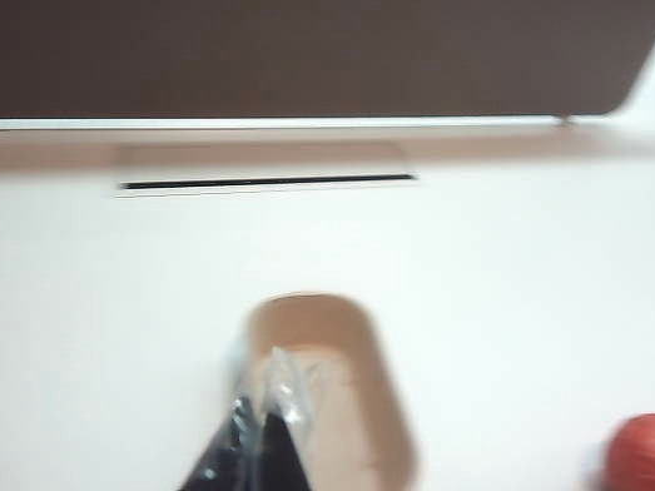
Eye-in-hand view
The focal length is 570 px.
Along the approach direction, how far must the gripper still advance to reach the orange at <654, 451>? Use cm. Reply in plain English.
Looking down the gripper's axis, the fingertips are behind the orange at <654, 451> by 20.5cm.
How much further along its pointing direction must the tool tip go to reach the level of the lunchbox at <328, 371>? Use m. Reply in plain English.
The gripper's remaining advance to be level with the lunchbox at <328, 371> is 0.299m.
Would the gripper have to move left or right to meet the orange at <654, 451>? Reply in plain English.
With respect to the fingers, the orange at <654, 451> is located on the right.
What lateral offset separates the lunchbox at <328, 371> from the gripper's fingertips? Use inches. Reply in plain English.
To line the gripper up with the lunchbox at <328, 371>, it needs to move 0.9in to the right.
